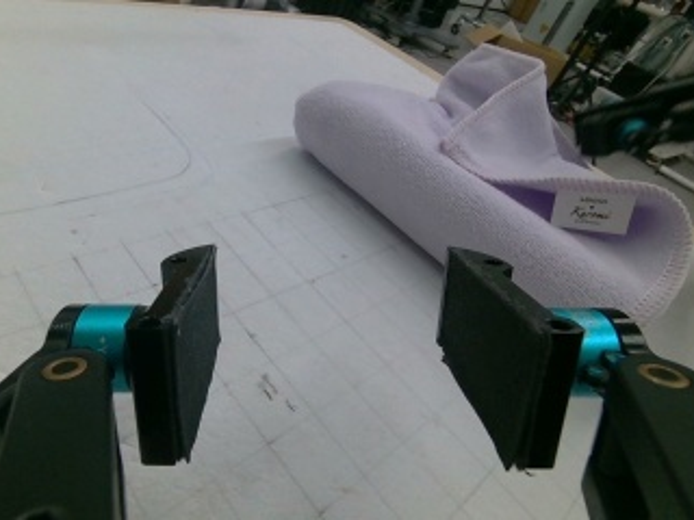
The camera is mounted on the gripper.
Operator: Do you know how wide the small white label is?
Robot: 16 mm
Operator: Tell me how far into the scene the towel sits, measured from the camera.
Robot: 231 mm
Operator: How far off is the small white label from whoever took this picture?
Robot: 206 mm
